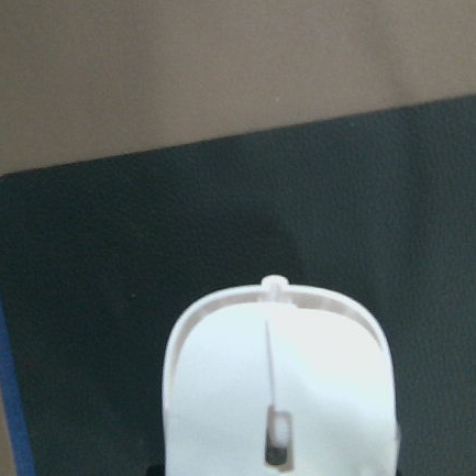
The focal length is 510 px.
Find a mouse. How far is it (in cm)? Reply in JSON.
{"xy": [277, 372], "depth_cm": 13.8}
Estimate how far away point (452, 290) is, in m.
0.162
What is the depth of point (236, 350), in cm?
13.9
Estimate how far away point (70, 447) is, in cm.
17.4
